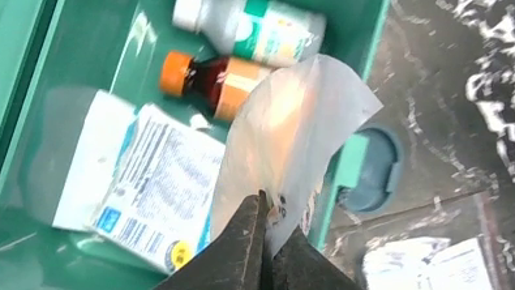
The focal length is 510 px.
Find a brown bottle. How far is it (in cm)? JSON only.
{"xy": [223, 81], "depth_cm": 32.8}
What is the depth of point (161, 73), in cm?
33.4
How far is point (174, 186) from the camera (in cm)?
32.2
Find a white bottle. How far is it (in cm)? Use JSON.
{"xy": [252, 26], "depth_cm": 33.1}
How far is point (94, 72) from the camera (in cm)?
32.8
